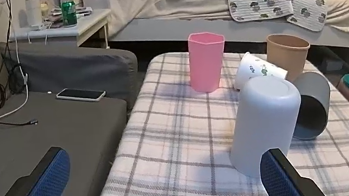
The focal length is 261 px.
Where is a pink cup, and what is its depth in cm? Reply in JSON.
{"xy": [206, 61], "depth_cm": 43.9}
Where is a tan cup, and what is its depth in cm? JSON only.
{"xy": [287, 52], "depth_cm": 42.9}
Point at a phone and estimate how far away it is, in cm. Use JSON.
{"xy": [81, 94], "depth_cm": 86.5}
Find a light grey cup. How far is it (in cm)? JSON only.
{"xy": [265, 125], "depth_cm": 24.7}
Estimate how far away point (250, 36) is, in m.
1.522
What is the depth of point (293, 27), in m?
1.464
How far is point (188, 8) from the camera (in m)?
1.513
